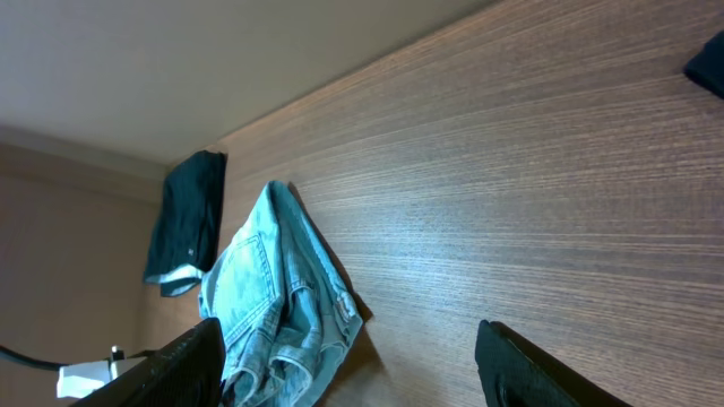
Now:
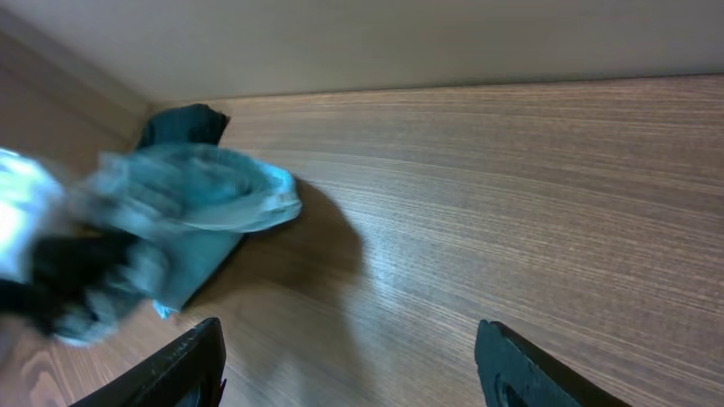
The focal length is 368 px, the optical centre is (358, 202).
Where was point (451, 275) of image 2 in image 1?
[435, 226]
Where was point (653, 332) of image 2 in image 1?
[623, 216]
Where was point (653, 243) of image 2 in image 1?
[603, 129]
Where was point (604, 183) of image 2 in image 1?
[545, 88]
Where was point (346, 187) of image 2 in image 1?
[331, 179]
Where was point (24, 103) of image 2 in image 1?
[66, 202]
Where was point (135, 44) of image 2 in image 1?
[127, 120]
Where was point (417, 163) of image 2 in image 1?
[382, 134]
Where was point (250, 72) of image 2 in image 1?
[225, 108]
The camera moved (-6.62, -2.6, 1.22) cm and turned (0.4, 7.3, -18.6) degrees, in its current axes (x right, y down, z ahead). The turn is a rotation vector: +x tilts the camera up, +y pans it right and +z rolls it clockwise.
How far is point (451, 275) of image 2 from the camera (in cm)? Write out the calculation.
In image 1: (435, 226)
Lens distortion: small
With the camera's turn undone = (435, 226) rotated by (-0.4, -7.3, 18.6) degrees = (376, 244)
Shift in x = 376 - 451 = -75 px
Pixels from centre = 376 - 358 = 18 px
Depth = (focal length × move right - pixels from centre × move ahead) / shift = (368 × (-6.62) - 18 × 1.22) / (-75) = (-2436.16 - 21.96) / (-75) = -2458.12 / (-75) = 32.8 cm
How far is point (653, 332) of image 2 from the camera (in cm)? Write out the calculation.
In image 1: (623, 216)
Lens distortion: small
With the camera's turn undone = (623, 216) rotated by (-0.4, -7.3, 18.6) degrees = (542, 288)
Shift in x = 542 - 653 = -111 px
Pixels from centre = 542 - 358 = 184 px
Depth = (focal length × move right - pixels from centre × move ahead) / shift = (368 × (-6.62) - 184 × 1.22) / (-111) = (-2436.16 - 224.48) / (-111) = -2660.64 / (-111) = 24.0 cm
